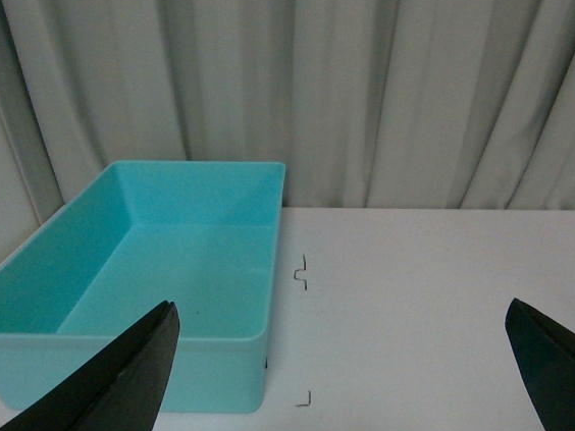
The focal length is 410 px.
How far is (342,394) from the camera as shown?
36.7cm

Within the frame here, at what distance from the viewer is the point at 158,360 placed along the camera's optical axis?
89 millimetres

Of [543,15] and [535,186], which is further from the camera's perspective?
[535,186]

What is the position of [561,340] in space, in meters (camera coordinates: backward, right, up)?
(-0.081, 0.056, -0.026)

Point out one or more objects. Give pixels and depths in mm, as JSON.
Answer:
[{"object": "teal bin", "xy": [198, 164], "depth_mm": 543}]

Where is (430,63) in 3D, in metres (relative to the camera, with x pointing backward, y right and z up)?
(-0.506, 0.180, 0.191)

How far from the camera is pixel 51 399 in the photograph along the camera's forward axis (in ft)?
0.22

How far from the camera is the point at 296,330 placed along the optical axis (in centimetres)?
43.4

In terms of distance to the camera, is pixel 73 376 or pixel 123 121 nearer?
pixel 73 376

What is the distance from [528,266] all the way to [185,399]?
47.1 cm

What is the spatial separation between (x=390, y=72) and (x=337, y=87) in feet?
0.22

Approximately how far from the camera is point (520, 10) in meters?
0.49

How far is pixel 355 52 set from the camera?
19.61 inches

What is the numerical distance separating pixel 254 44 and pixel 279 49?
0.03m

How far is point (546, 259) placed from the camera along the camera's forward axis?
56.0 cm

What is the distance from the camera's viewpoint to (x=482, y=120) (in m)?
0.56

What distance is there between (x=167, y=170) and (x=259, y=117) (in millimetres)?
144

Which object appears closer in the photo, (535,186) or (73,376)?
(73,376)
